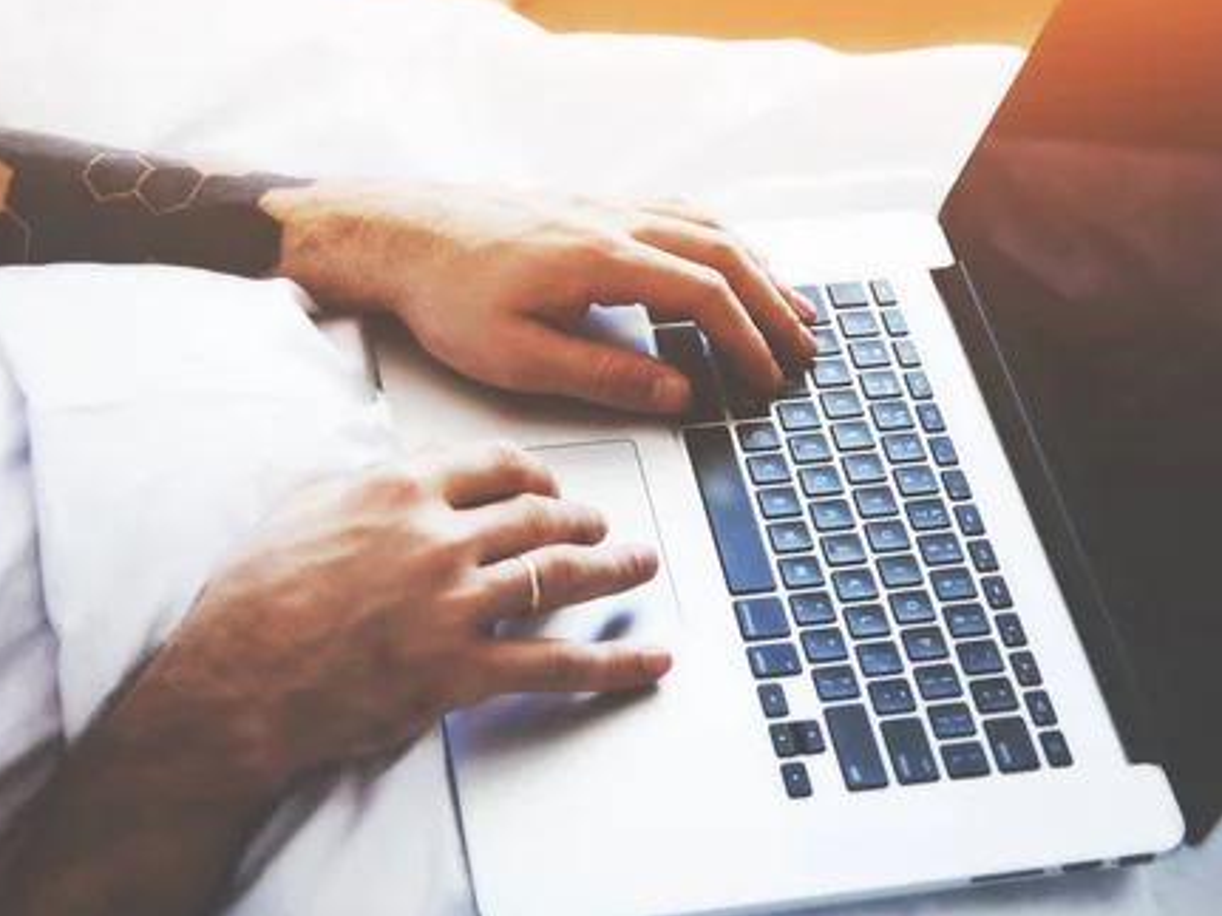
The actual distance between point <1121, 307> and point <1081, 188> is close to 2.8 in.
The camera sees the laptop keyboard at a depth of 45.8 in.
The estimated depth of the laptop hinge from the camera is 46.6 in.
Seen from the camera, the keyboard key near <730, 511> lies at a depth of 46.3 in.
